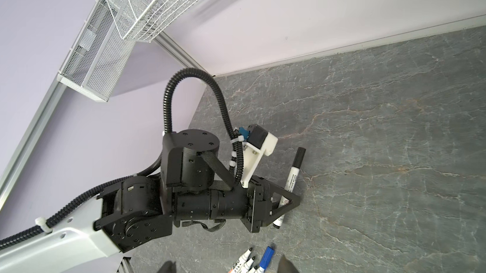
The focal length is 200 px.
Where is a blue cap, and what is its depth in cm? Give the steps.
Position in the image: (269, 251)
Edges: (262, 267), (271, 248)
Apparent span = √((271 − 262)² + (267 − 248)²) = 21 px
True span ≈ 3.6 cm
Distance = focal length × true span ÷ apparent span = 200 × 3.6 ÷ 21 = 34.3 cm
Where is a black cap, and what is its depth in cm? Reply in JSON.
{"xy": [299, 157], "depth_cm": 36.8}
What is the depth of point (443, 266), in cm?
21.5
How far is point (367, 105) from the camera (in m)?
0.329
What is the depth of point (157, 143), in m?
0.729
